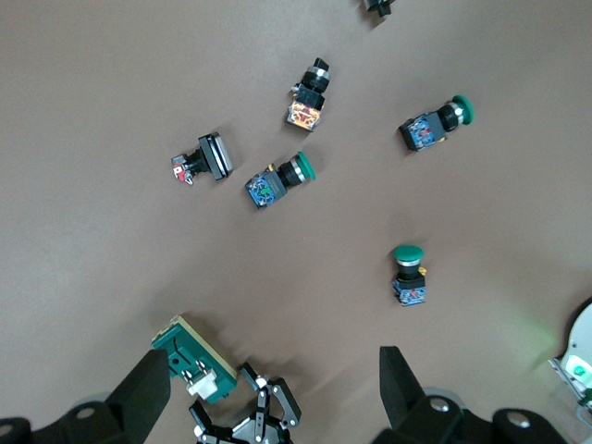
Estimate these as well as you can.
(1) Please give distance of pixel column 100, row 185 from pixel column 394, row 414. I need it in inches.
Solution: 16
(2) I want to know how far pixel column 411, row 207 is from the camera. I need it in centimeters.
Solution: 47
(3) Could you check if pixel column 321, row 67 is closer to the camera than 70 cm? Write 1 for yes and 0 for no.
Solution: 1
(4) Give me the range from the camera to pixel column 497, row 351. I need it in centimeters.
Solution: 55
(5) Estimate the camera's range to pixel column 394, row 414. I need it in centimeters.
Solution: 13
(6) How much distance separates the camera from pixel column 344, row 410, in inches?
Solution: 22
